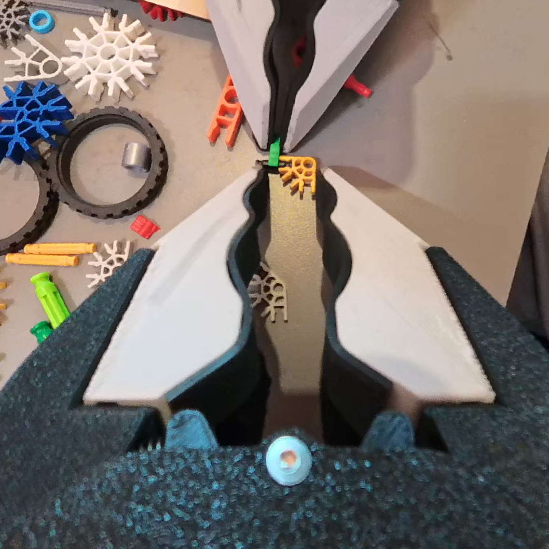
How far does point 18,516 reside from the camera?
2.25 inches

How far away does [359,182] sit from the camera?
148mm

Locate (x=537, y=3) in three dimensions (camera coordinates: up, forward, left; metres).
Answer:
(0.119, 0.146, -0.116)

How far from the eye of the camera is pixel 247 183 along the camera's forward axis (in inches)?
4.64

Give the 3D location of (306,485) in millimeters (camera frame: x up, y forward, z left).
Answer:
(-26, 54, -4)

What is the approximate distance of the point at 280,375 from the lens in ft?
0.483

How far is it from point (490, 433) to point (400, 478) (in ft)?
0.058

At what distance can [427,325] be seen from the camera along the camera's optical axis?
0.076 m

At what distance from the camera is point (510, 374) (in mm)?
67

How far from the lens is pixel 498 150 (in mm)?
145

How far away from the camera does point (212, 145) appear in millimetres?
152

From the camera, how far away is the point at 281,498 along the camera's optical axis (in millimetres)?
54

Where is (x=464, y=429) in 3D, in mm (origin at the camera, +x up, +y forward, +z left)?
(-23, 62, -29)
